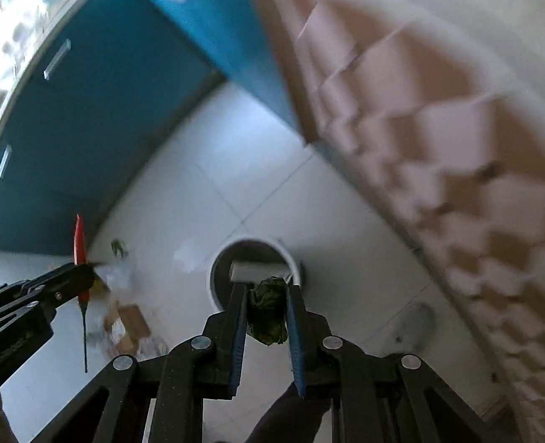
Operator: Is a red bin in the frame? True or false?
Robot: False.
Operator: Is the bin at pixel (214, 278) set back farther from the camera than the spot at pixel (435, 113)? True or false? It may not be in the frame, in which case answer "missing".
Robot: True.
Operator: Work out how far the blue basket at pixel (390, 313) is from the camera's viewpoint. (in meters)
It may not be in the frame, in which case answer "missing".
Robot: missing
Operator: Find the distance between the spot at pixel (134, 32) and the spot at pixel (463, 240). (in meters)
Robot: Approximately 0.921 m.
